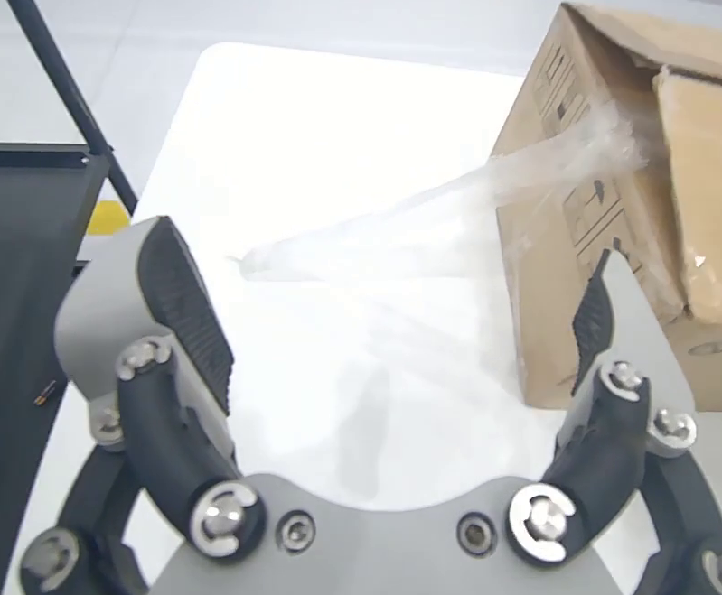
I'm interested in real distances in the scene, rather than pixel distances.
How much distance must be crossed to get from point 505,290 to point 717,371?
5.97 inches

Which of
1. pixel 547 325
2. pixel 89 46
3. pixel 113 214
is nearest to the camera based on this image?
pixel 547 325

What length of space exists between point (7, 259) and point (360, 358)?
49.2 cm

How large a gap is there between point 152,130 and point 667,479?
1342 millimetres

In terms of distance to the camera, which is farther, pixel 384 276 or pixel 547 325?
pixel 384 276

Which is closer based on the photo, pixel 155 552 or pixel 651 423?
pixel 651 423

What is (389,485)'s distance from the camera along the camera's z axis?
0.28 m

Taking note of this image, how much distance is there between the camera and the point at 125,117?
116.1 centimetres

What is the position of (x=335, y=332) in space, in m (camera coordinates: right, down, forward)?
(-0.018, 0.025, 0.321)

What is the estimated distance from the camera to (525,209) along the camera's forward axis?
310mm

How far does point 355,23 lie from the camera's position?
1479 millimetres

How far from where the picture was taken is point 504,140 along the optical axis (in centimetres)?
35.9

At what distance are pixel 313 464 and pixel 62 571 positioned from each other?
21.9 centimetres

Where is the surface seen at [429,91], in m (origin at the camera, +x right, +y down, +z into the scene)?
(0.076, -0.227, 0.448)

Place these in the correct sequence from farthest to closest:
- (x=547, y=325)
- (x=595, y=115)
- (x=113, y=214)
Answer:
(x=113, y=214)
(x=547, y=325)
(x=595, y=115)

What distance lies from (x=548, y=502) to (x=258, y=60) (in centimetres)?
49.7

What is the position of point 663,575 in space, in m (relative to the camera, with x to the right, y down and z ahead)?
(0.050, 0.047, 0.073)

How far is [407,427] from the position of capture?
297 millimetres

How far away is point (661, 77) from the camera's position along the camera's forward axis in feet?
0.61

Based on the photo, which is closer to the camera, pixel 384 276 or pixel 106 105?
pixel 384 276

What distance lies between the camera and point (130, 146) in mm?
1120

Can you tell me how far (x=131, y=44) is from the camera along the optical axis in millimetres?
1304

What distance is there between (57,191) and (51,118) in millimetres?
707
